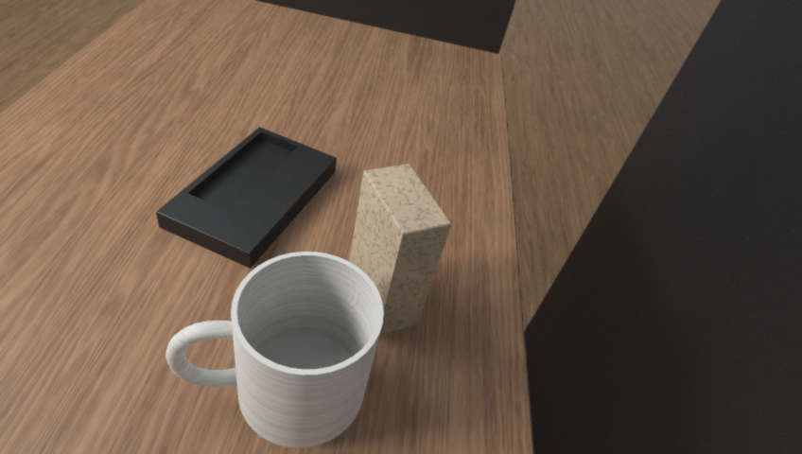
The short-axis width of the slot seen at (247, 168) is 1.6 inches.
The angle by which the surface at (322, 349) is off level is 0 degrees.
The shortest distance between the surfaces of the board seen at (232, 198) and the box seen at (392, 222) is 2.7 inches.
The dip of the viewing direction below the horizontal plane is 43 degrees.
